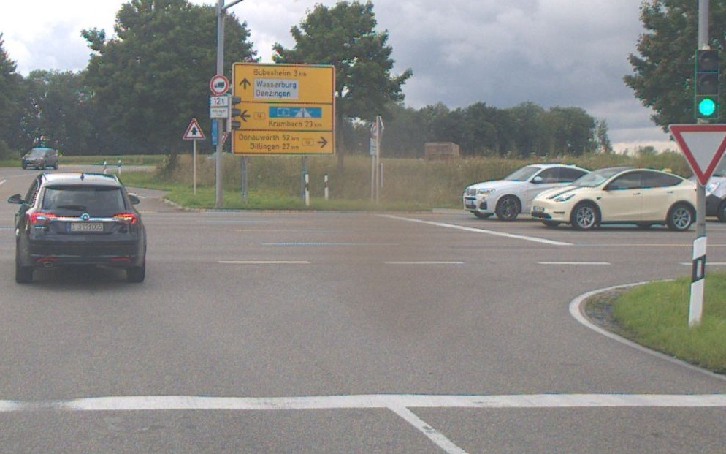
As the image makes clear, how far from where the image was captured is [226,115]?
36559 millimetres

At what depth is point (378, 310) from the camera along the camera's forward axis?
14494mm

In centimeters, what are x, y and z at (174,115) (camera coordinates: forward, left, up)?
(6586, 1065, 597)

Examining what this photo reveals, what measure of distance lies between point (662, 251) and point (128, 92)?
45.0 m

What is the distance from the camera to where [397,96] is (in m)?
57.0

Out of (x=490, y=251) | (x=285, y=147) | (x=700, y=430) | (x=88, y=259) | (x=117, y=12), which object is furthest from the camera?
(x=117, y=12)

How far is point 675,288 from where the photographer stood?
16.2m

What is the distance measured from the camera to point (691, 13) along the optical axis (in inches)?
2011

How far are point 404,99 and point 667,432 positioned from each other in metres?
50.0

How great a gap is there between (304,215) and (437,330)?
21664 millimetres

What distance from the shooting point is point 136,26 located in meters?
66.1

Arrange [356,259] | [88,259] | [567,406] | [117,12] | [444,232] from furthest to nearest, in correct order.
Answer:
[117,12], [444,232], [356,259], [88,259], [567,406]

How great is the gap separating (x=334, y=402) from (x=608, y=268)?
528 inches

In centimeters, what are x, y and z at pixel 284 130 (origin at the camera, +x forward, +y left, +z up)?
(3800, 254, 297)

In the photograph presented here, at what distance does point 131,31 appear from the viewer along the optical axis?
64.8m

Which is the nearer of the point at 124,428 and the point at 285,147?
the point at 124,428

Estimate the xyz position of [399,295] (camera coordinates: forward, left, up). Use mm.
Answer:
(16207, -488, -885)

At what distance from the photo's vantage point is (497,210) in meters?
35.4

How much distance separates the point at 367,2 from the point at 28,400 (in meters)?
48.6

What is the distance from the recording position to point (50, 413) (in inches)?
310

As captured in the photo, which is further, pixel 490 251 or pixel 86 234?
pixel 490 251

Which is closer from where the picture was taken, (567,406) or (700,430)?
(700,430)

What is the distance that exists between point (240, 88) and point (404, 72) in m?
20.5
